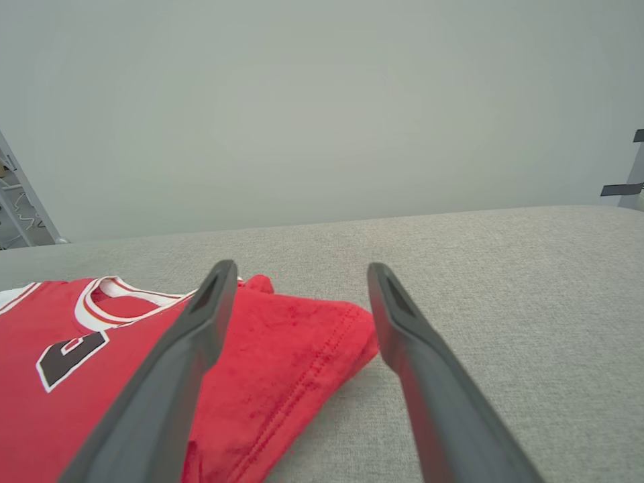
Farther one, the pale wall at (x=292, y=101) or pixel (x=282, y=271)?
pale wall at (x=292, y=101)
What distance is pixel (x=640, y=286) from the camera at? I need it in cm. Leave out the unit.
27.8
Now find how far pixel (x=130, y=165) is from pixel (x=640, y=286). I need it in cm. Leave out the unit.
75.6
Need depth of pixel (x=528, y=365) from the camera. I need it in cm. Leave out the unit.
21.9
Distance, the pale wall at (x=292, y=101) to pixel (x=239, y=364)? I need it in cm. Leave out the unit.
47.0
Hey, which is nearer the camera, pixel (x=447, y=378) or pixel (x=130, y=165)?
pixel (x=447, y=378)
